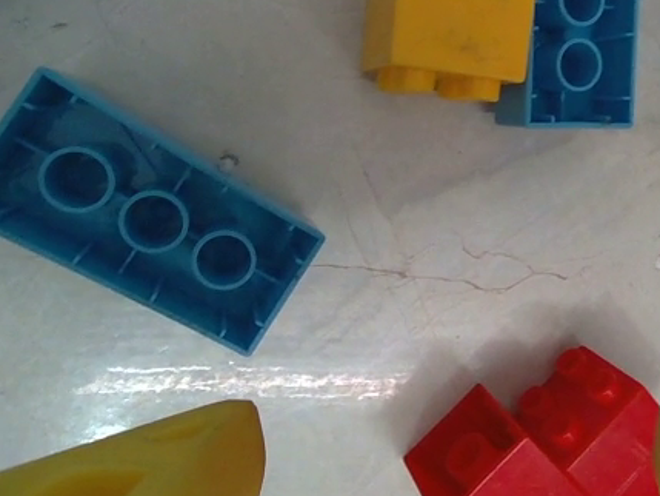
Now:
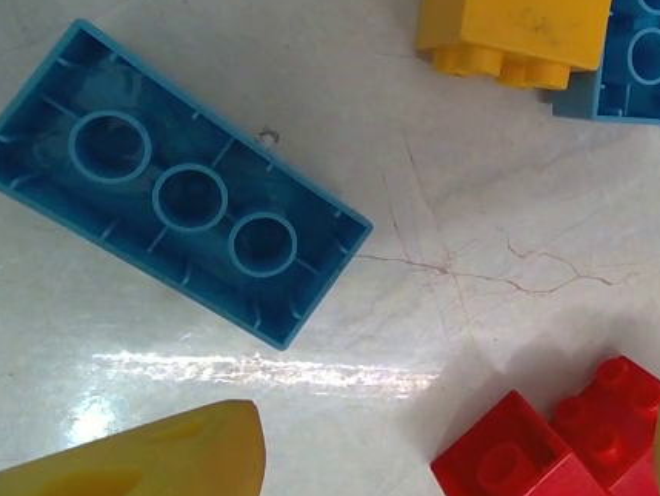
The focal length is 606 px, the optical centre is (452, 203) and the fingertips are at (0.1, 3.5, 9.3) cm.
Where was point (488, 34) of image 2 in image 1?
[418, 56]
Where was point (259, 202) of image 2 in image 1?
[218, 221]
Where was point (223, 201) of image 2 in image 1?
[184, 222]
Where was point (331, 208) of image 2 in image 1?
[285, 223]
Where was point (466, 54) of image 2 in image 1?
[402, 75]
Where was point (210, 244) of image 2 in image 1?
[177, 262]
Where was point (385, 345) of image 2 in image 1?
[352, 347]
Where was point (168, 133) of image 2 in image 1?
[133, 163]
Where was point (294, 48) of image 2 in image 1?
[247, 77]
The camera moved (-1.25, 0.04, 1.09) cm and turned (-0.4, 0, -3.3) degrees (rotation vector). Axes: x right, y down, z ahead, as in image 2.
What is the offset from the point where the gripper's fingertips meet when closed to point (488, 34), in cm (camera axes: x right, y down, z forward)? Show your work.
Same point in image 1: (418, 56)
Lens distortion: small
Without the rotation = (418, 56) rotated by (0.4, 0, 3.3) degrees = (427, 50)
Shift in x = 427 - 488 = -61 px
Pixels from centre = 427 - 452 = -25 px
Depth = (focal length · move right - pixels from centre · move ahead) / shift = (606 · (-1.25) - (-25) · 1.09) / (-61) = (-757.5 - (-27.25)) / (-61) = -730.25 / (-61) = 12.0 cm
Right of the camera = (x - centre x) · depth / focal length = (488 - 452) · 12.0 / 606 = 0.7 cm
Down from the camera = (y - centre y) · depth / focal length = (34 - 203) · 12.0 / 606 = -3.3 cm
Offset = (right, down, depth) - fingertips = (0.7, -3.3, 12.0) - (0.1, 3.5, 9.3) = (0.6, -6.8, 2.7) cm
Between the fingers? no
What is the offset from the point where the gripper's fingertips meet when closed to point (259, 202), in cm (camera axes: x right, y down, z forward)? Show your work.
Same point in image 1: (218, 221)
Lens distortion: small
Without the rotation = (218, 221) rotated by (0.4, 0, 3.3) degrees = (217, 203)
Shift in x = 217 - 259 = -42 px
Pixels from centre = 217 - 452 = -235 px
Depth = (focal length · move right - pixels from centre · move ahead) / shift = (606 · (-1.25) - (-235) · 1.09) / (-42) = (-757.5 - (-256.15)) / (-42) = -501.35 / (-42) = 11.9 cm
Right of the camera = (x - centre x) · depth / focal length = (259 - 452) · 11.9 / 606 = -3.8 cm
Down from the camera = (y - centre y) · depth / focal length = (202 - 203) · 11.9 / 606 = 0.0 cm
Offset = (right, down, depth) - fingertips = (-3.8, 0.0, 11.9) - (0.1, 3.5, 9.3) = (-3.9, -3.5, 2.6) cm
Between the fingers? no
